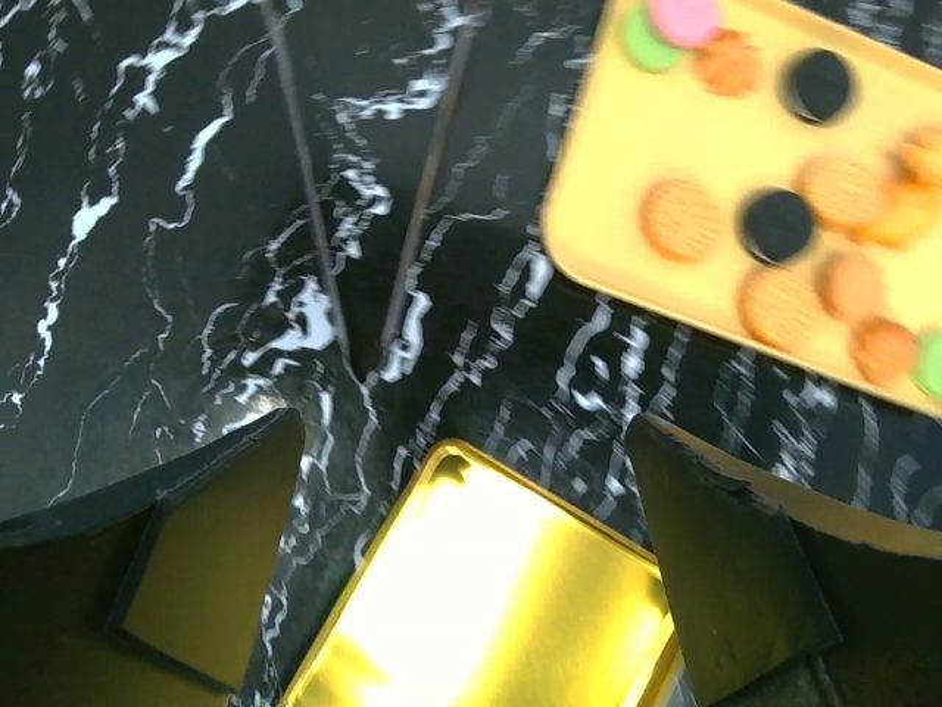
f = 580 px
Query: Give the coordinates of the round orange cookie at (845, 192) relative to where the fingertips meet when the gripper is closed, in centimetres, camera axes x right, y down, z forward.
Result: (23.1, -12.2, 20.0)
